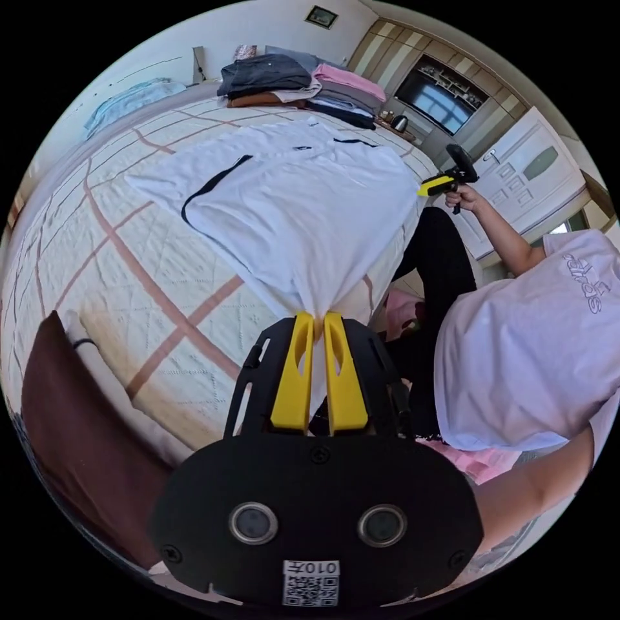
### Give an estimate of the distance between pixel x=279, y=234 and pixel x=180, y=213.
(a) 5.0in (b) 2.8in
(a)

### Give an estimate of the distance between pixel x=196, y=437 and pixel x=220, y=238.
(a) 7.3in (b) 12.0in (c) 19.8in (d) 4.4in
(a)

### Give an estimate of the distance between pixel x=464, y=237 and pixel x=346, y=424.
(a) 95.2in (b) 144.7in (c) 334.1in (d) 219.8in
(a)

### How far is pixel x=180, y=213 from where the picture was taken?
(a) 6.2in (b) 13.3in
(a)

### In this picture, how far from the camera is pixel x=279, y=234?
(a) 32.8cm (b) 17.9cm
(b)

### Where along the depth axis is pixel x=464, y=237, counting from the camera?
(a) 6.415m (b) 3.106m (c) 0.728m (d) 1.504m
(d)

